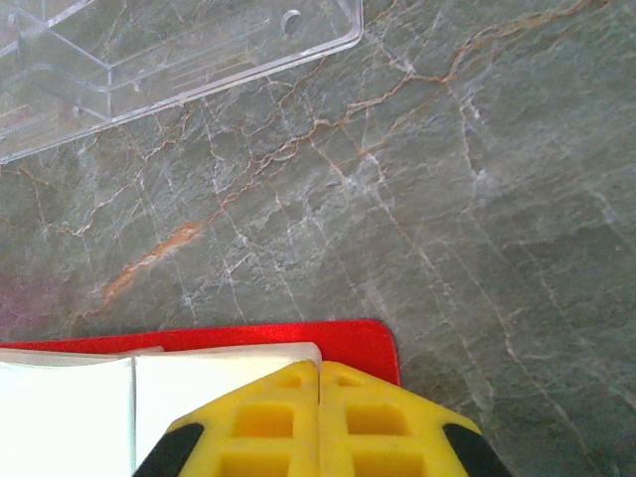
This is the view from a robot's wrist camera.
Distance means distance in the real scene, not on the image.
Straight-line distance, the point at <551, 33> to the point at <325, 88>: 5 centimetres.
Straight-line distance, the point at <149, 422> to the point at <556, 414>: 11 centimetres.
Straight-line distance, the point at <547, 275> to the point at <388, 240>: 3 centimetres.
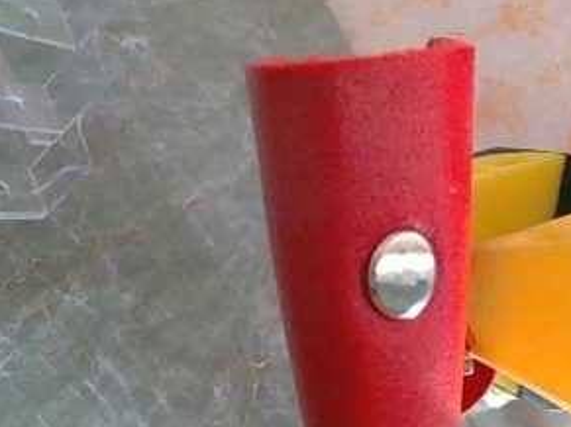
Straight-line distance, the point at <528, 175> to the point at <550, 126>: 59 centimetres.
Straight-line distance, the point at <548, 26> to the point at <104, 308>: 55 centimetres.
Straight-line distance, the point at <203, 253> to the point at <73, 281>: 9 centimetres.
